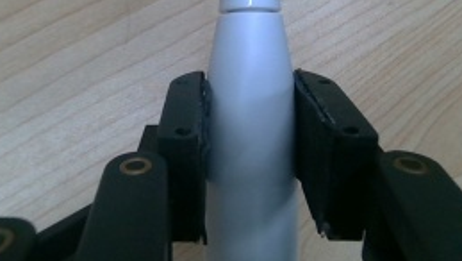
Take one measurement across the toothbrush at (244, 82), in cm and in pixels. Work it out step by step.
Real span ≈ 2.0 cm
Edge pixels: (211, 82), (291, 82)
Span in the image = 291 − 211 = 80 px
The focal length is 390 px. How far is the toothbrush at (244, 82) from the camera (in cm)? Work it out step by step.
Depth = focal length × real span ÷ span in the image = 390 × 2.0 ÷ 80 = 9.8 cm
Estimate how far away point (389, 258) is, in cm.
6.8
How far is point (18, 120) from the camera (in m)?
0.14
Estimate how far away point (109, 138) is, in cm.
13.7
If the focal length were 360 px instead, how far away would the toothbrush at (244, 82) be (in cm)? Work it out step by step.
Depth = focal length × real span ÷ span in the image = 360 × 2.0 ÷ 80 = 9.0 cm
